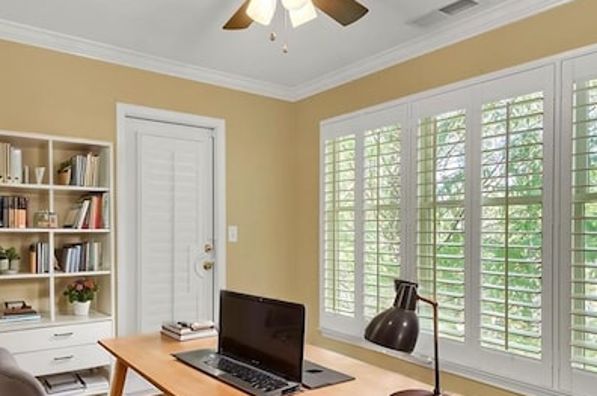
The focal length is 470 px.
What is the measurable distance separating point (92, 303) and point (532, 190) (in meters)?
2.76

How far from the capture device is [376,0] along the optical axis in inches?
110

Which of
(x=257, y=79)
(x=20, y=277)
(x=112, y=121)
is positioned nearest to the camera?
(x=20, y=277)

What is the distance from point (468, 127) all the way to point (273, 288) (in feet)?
6.80

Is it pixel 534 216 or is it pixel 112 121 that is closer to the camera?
pixel 534 216

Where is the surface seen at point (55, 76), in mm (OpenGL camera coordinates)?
(-1623, 807, -3092)

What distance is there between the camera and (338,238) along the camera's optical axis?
3.84 metres

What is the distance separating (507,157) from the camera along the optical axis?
111 inches

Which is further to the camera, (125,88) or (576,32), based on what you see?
(125,88)

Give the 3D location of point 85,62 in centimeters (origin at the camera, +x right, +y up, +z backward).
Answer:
(-147, 93, -323)

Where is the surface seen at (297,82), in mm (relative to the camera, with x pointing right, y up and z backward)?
(-24, 979, -4191)

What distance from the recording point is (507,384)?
2738 millimetres

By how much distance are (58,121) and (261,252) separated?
1918 millimetres

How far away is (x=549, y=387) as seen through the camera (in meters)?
2.56

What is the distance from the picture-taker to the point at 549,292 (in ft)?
8.48

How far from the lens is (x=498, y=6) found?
9.58 ft

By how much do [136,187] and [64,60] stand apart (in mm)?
965

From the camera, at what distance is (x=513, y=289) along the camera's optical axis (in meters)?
2.72

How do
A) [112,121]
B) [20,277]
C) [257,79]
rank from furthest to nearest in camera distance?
[257,79] → [112,121] → [20,277]

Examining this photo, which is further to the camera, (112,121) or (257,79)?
(257,79)

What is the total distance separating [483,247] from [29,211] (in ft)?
9.21

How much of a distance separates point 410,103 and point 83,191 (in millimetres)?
2278

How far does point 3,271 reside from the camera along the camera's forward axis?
2.65m
